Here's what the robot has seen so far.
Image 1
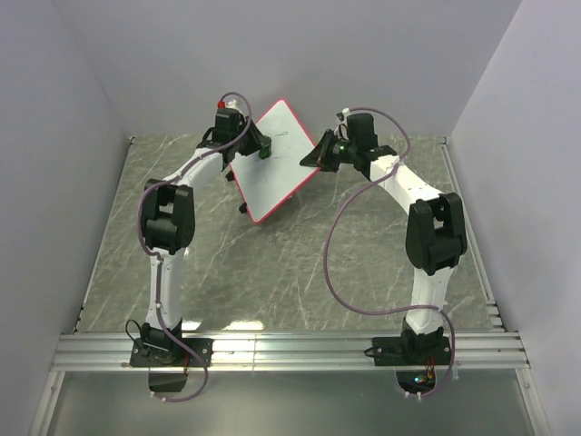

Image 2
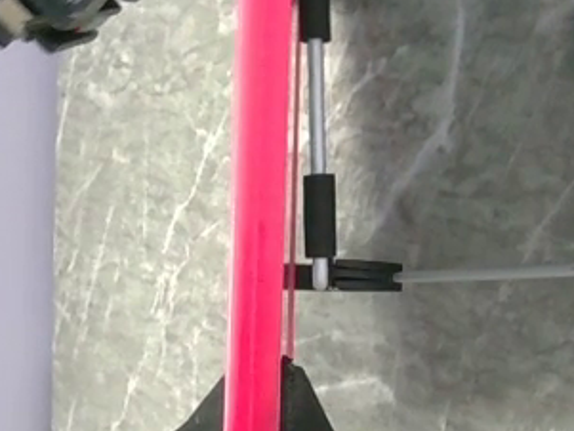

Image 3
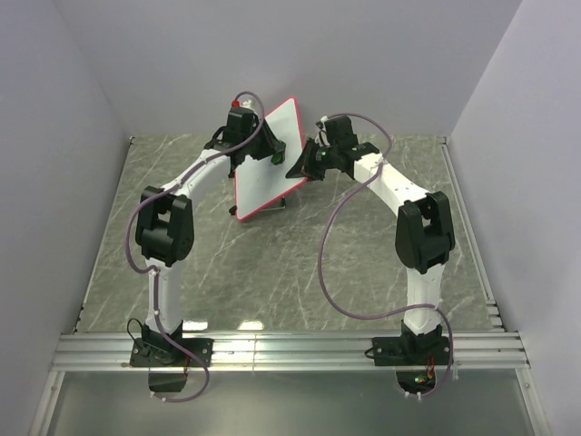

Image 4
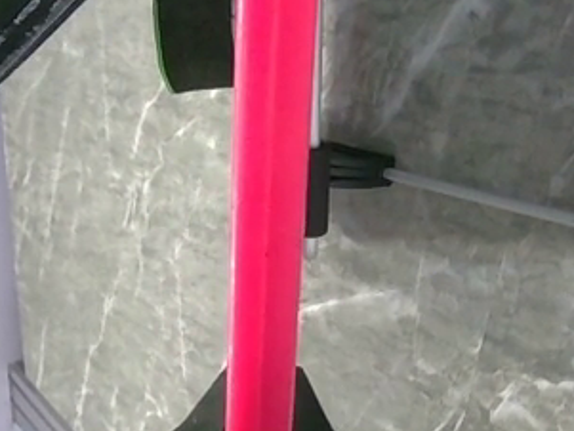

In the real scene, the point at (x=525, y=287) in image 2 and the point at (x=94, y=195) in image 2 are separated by forty-four centimetres, point to point.
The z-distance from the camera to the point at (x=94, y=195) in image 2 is sixty-five centimetres.
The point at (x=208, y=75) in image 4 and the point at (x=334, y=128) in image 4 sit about twenty-one centimetres from each other.
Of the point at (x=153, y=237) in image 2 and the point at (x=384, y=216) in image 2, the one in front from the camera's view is the point at (x=384, y=216) in image 2.
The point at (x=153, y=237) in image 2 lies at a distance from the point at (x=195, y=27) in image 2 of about sixteen centimetres.
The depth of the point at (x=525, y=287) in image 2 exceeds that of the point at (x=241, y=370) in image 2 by twenty-one centimetres.
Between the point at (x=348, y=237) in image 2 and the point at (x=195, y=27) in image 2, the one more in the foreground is the point at (x=348, y=237) in image 2.
